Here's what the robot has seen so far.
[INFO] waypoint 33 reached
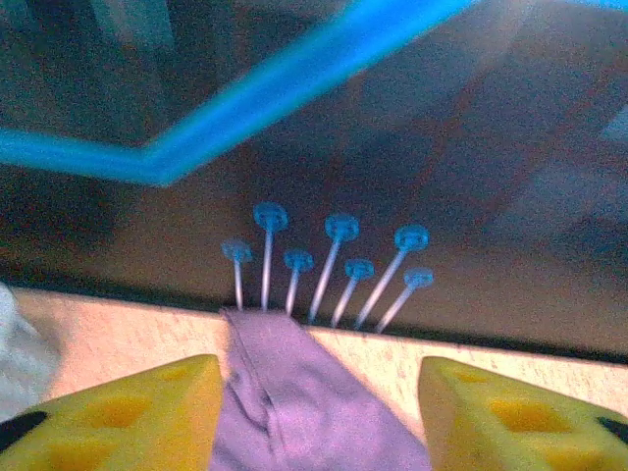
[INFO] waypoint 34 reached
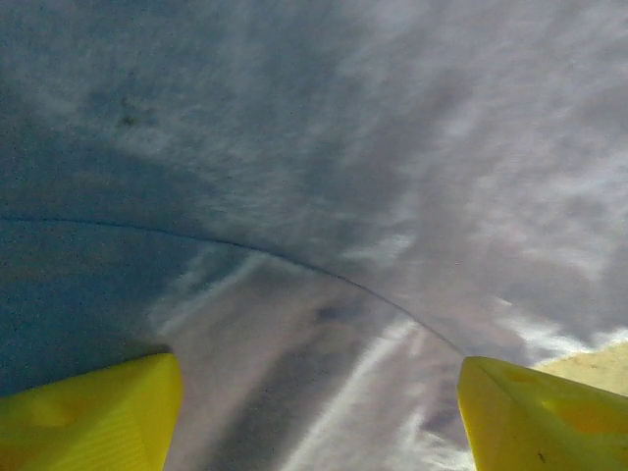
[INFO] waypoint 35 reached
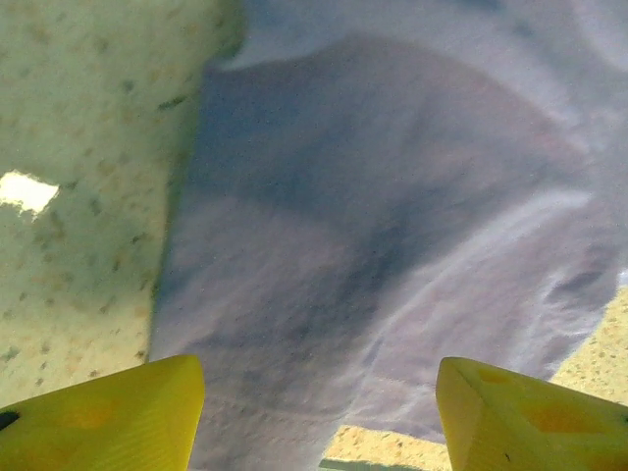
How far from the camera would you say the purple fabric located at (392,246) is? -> 12.6cm.
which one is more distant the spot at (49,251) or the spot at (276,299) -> The spot at (276,299).
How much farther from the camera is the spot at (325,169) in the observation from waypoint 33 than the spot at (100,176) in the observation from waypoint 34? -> 8.5cm.
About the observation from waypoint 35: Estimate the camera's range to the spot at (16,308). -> 9.9cm.
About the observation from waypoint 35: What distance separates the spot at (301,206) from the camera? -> 11.2cm.
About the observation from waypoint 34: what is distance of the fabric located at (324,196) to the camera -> 10.3cm.
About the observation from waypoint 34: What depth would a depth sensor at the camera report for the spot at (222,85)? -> 8.5cm.
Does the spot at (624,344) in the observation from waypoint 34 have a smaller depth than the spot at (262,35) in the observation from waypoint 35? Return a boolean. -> False
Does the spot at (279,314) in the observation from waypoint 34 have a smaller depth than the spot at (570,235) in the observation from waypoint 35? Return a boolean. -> True
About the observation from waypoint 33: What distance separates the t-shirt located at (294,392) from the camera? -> 26.6cm.
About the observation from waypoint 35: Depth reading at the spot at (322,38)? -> 9.7cm.
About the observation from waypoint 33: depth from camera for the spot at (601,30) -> 10.6cm.
